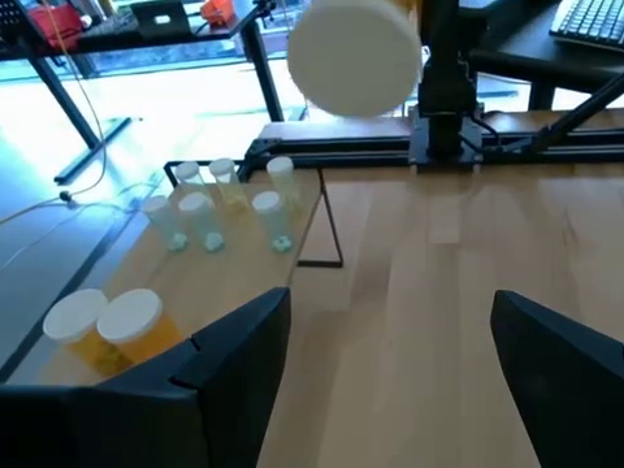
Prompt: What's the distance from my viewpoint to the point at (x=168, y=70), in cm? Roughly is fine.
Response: About 385cm from the camera.

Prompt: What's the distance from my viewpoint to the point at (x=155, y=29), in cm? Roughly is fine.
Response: It's about 195cm away.

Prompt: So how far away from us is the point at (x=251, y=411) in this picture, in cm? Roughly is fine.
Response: 8cm from the camera.

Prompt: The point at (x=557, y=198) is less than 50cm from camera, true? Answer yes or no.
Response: No.

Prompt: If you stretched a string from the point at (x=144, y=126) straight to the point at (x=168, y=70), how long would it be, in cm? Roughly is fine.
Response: Just about 100cm.

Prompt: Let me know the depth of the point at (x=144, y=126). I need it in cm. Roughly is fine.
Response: Looks like 313cm.

